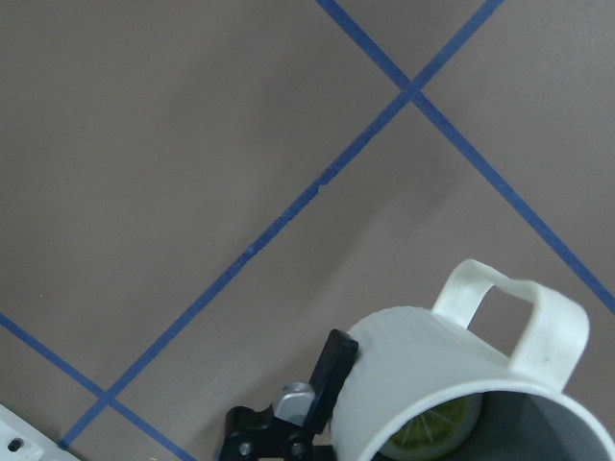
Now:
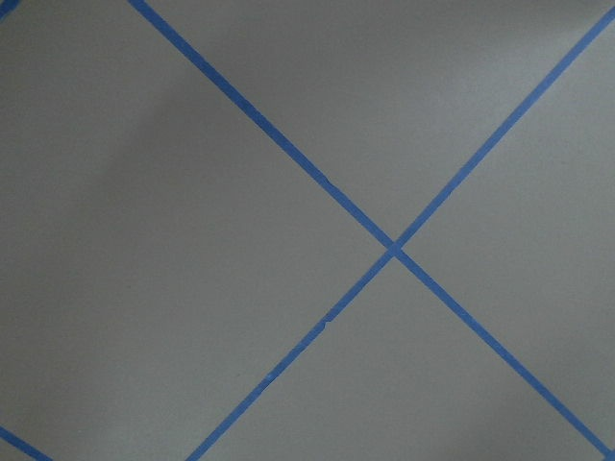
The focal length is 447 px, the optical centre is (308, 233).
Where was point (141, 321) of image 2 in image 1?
[98, 170]
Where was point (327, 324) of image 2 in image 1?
[320, 187]
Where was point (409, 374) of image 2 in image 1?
[425, 259]
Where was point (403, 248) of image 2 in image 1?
[421, 89]
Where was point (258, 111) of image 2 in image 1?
out of view
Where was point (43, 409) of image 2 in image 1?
[1, 267]
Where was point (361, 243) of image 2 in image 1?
[366, 80]
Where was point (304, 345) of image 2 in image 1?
[291, 212]
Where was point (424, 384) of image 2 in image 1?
[444, 274]
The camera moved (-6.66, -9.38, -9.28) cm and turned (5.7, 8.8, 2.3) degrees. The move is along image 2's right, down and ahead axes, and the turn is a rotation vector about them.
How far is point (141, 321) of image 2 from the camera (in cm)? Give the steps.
In image 1: (98, 170)
Lens distortion: small
Without the rotation = (98, 170) rotated by (-5.7, -8.8, -2.3) degrees = (7, 222)
Disparity in x = 7 − 141 = -134 px
Pixels from centre = 7 − 308 = -301 px
Depth = (focal length × move right − pixels from centre × move ahead) / disparity = (447 × (-6.66) − (-301) × (-9.28)) / (-134) = (-2977.02 − 2793.28) / (-134) = -5770.3 / (-134) = 43.1 cm
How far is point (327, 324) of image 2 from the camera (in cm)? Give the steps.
In image 1: (320, 187)
Lens distortion: small
Without the rotation = (320, 187) rotated by (-5.7, -8.8, -2.3) degrees = (250, 232)
Disparity in y = 232 − 324 = -92 px
Pixels from centre = 232 − 233 = -1 px
Depth = (focal length × move down − pixels from centre × move ahead) / disparity = (447 × (-9.38) − (-1) × (-9.28)) / (-92) = (-4192.86 − 9.28) / (-92) = -4202.14 / (-92) = 45.7 cm
